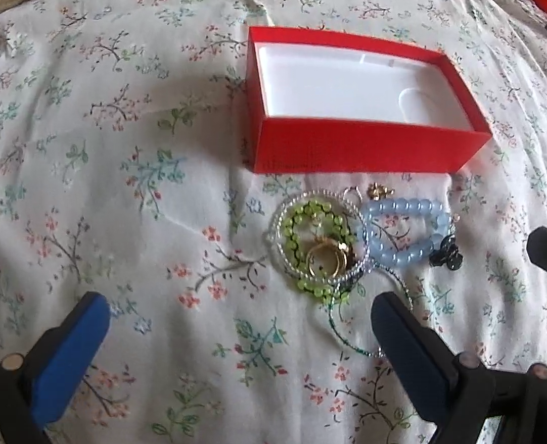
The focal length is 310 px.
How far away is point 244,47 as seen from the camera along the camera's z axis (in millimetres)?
253

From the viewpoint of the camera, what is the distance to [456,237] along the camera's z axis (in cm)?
21.4

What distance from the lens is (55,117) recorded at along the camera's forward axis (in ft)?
0.679

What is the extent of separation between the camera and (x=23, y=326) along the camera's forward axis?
0.484ft

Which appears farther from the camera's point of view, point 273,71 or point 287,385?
point 273,71

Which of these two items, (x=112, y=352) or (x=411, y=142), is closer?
(x=112, y=352)

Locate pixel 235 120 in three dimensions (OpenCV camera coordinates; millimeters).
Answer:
(-27, -74, 218)

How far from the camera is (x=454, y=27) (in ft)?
1.053

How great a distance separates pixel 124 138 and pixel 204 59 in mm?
100

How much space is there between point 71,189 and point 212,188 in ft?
0.343

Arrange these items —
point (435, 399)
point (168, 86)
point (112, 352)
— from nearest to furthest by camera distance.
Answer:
point (435, 399), point (112, 352), point (168, 86)

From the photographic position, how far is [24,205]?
179 mm

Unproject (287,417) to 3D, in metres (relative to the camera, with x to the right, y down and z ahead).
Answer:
(0.011, 0.111, 0.151)

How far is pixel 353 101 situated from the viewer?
0.659 ft

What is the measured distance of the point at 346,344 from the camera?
173 mm

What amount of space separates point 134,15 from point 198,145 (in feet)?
0.667

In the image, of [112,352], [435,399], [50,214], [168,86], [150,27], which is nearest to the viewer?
[435,399]

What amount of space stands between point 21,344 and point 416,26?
0.505 meters

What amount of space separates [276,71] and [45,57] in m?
0.278

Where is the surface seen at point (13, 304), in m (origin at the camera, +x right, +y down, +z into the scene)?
(-0.174, 0.060, 0.152)

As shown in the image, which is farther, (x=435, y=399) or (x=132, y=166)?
(x=132, y=166)

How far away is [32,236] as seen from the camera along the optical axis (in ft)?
0.563

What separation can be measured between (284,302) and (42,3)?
17.69 inches
